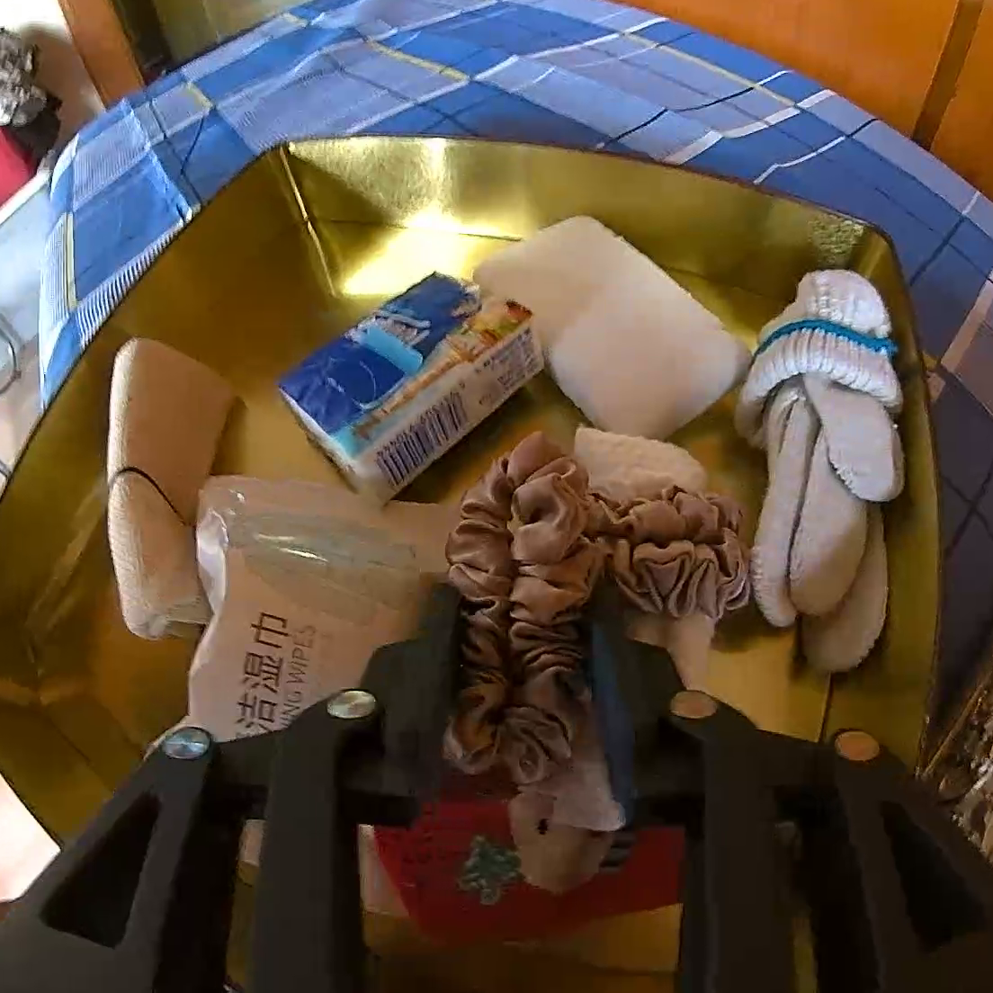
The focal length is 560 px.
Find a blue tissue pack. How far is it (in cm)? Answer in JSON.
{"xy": [415, 382], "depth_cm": 15.8}
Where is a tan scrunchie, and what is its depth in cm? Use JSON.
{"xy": [532, 560], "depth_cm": 11.5}
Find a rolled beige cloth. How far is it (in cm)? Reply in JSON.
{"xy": [159, 472], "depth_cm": 14.4}
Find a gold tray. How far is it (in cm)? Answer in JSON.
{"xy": [82, 506], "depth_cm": 17.3}
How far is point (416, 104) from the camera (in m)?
0.315
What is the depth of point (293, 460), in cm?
19.2
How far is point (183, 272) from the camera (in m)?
0.197
